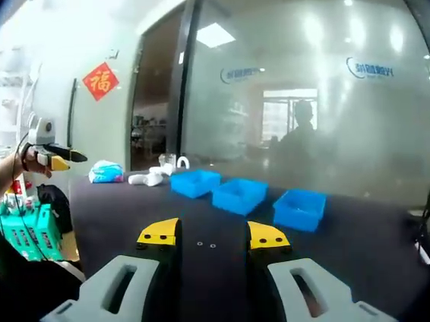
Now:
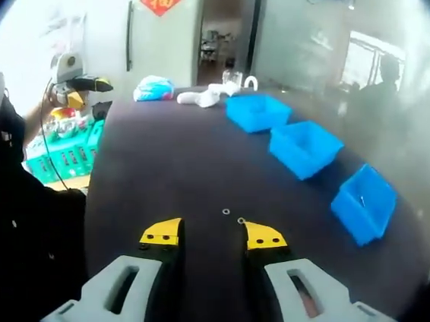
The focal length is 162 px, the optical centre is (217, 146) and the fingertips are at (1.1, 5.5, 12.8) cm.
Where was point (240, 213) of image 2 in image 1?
[210, 242]
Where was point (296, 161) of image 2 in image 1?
[236, 204]
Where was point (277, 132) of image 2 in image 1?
[217, 190]
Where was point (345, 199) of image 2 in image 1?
[283, 211]
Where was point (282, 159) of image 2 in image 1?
[226, 207]
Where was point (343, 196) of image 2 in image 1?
[280, 210]
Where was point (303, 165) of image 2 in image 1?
[242, 204]
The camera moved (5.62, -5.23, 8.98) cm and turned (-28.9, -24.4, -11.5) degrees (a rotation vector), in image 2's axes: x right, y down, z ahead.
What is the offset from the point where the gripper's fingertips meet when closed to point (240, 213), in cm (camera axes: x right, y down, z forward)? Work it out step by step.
Same point in image 1: (210, 242)
Lens distortion: too large to triangulate
Depth ~ 21.0 cm
Right of the camera ~ 3.2 cm
Down from the camera ~ 9.4 cm
Offset = (right, down, depth) - fingertips = (3.2, 9.4, 21.0) - (1.1, 5.5, 12.8) = (2.1, 3.9, 8.2) cm
Would the fingertips close on that exact spot? no
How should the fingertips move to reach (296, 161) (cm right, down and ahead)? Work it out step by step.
Same point in image 1: (236, 204)
Lens distortion: too large to triangulate
Depth ~ 27.3 cm
Right of the camera ~ 14.7 cm
Down from the camera ~ 2.8 cm
Offset = (right, down, depth) - fingertips = (14.7, 2.8, 27.3) - (1.1, 5.5, 12.8) = (13.6, -2.7, 14.5) cm
Would the fingertips close on that exact spot? no
